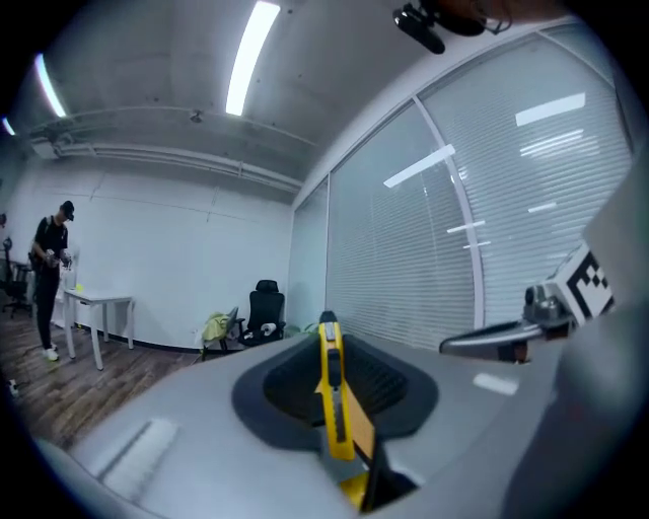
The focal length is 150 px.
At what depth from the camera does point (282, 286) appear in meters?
2.445

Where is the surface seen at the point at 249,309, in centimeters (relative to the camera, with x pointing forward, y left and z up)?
(213.5, 118.9, -77.9)

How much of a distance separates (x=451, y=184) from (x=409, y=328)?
72.2 cm

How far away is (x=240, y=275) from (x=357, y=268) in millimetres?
1898

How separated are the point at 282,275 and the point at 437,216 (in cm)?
230.1

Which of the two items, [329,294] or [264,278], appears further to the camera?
[264,278]

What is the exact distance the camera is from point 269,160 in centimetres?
240.1

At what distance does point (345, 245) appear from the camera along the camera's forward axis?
120.8 centimetres

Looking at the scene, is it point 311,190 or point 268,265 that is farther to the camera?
point 268,265

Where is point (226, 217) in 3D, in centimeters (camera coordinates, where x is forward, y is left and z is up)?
(215.6, 162.2, 66.8)

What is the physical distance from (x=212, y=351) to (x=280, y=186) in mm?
2728

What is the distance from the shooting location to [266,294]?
2119mm

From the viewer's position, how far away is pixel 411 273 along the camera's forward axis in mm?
714

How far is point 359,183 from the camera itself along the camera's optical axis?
3.805 ft

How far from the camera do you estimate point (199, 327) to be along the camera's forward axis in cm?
171.2

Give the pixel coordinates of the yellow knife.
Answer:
(332, 386)

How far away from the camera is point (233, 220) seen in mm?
2210

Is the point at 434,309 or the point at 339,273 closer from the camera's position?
the point at 434,309
